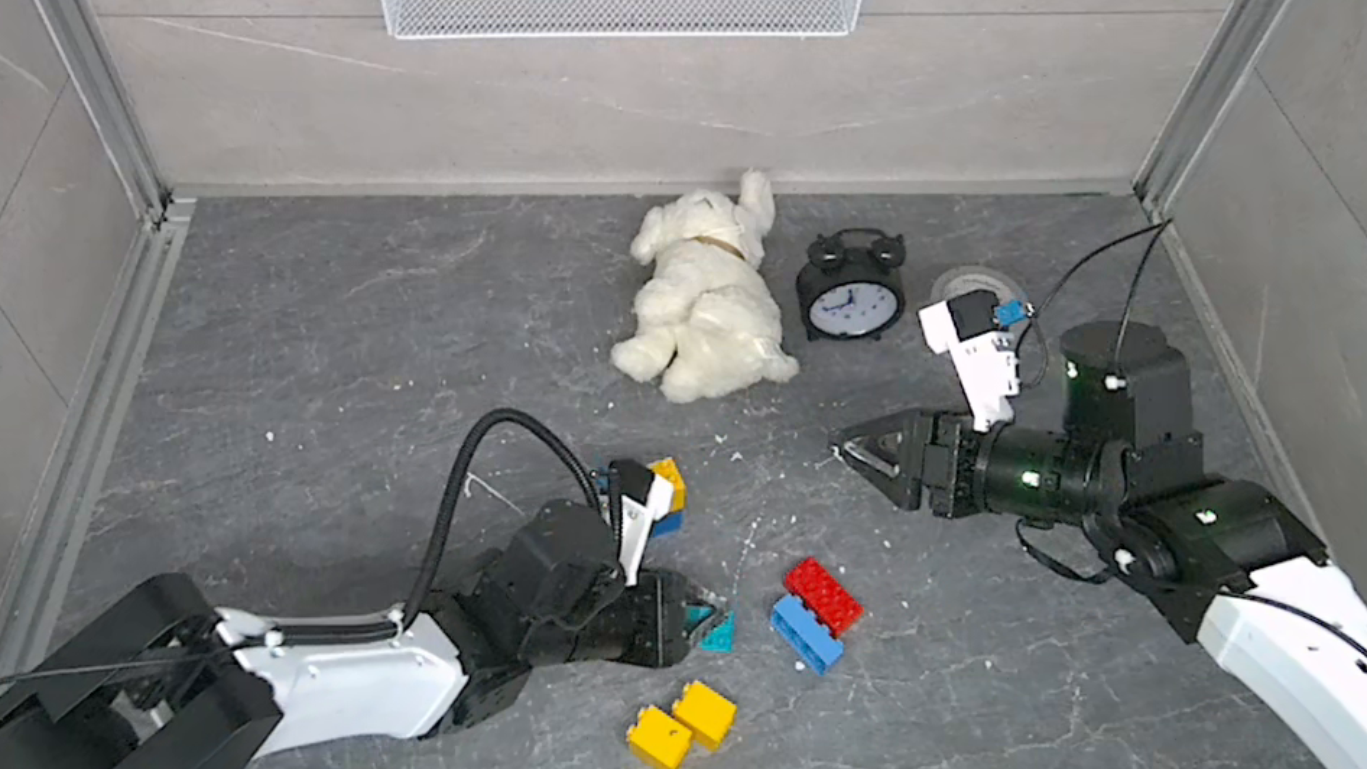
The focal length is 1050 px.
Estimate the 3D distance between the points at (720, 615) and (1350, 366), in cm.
65.7
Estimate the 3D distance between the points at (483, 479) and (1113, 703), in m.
0.571
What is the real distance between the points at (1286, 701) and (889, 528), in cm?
46.0
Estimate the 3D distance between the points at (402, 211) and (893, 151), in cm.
57.9
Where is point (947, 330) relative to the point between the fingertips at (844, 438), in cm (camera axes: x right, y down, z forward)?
5.7, -8.1, -5.3
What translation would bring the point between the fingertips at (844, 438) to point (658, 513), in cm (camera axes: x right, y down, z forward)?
-13.2, 6.4, 4.4
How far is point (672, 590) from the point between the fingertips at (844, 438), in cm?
16.5
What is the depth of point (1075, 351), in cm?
61.2
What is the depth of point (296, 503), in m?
0.983
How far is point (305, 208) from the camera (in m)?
1.220
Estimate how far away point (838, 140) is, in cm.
121.6
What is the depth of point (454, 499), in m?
0.692
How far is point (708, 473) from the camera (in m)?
0.999
